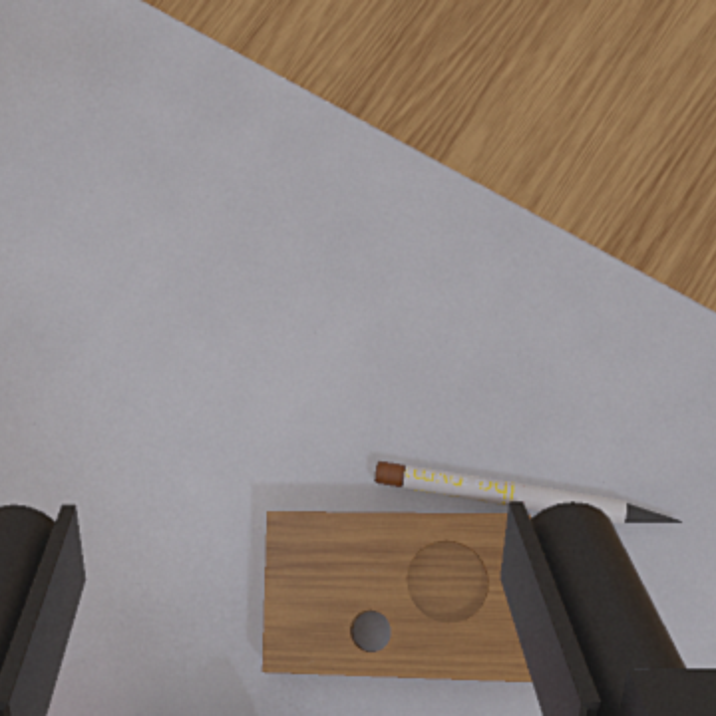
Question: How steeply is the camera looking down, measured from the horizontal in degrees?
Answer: 73

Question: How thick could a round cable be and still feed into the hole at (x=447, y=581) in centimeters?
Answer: 3.7

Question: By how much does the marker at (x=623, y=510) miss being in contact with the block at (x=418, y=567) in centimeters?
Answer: 0.5

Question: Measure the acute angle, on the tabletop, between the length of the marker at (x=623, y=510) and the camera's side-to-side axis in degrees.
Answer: 9

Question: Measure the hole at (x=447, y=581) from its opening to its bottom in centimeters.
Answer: 0.6

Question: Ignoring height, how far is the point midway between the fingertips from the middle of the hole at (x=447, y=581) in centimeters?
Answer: 3.3

